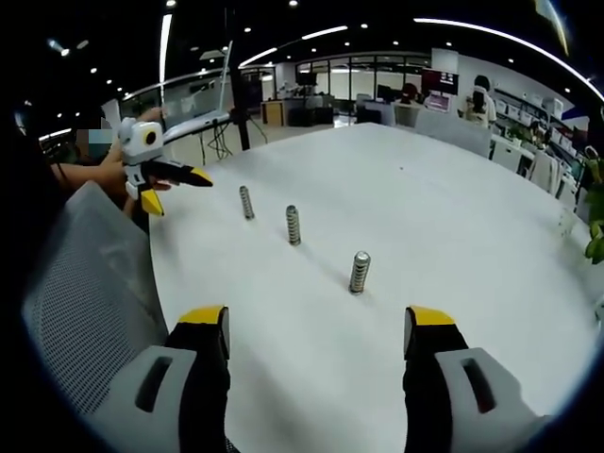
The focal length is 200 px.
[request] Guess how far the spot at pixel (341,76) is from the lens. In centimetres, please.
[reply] The depth is 470.1cm.
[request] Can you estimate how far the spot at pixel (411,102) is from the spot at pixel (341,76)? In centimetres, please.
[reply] It's about 397.2cm.
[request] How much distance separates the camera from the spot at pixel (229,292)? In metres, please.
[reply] 0.213m or so.
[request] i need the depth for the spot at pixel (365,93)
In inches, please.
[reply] Roughly 179.6in from the viewpoint.
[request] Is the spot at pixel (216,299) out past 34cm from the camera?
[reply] no
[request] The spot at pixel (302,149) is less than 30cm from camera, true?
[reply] no
